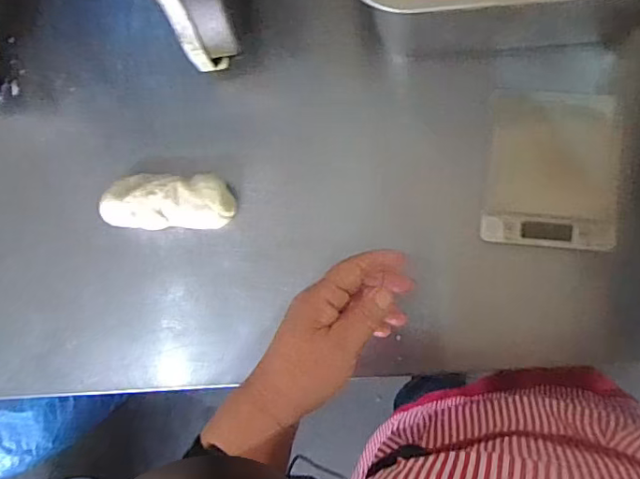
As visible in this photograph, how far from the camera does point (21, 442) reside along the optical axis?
96.2 centimetres

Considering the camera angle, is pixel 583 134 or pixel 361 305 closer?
pixel 361 305

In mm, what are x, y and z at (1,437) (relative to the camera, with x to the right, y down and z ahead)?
(-536, 333, 942)

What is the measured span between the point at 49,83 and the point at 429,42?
14.37 inches

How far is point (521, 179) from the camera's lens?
45.6 cm

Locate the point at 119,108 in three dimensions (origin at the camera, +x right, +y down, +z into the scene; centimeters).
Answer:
(-18.6, -12.1, 52.1)

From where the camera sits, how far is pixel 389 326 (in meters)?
0.421

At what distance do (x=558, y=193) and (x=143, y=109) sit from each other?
37.0 centimetres

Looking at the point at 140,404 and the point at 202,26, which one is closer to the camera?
the point at 202,26

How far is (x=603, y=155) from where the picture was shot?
444mm

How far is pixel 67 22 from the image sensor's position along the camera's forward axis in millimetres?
526

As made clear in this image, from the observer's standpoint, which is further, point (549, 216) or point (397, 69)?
point (397, 69)

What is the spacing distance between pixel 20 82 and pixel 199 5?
24.1 centimetres

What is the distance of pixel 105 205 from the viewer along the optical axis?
0.489m

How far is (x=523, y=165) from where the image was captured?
45.4cm

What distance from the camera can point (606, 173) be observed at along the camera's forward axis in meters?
0.445

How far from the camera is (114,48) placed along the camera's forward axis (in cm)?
51.6

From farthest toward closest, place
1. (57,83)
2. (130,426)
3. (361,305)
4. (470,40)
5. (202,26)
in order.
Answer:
(130,426), (57,83), (470,40), (202,26), (361,305)

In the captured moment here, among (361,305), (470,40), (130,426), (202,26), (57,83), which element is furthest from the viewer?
(130,426)

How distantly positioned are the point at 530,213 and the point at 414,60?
17.2cm

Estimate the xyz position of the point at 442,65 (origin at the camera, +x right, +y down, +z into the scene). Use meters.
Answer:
(0.109, -0.155, 0.500)

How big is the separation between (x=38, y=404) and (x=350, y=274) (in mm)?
809

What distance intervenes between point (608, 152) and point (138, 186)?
0.387m
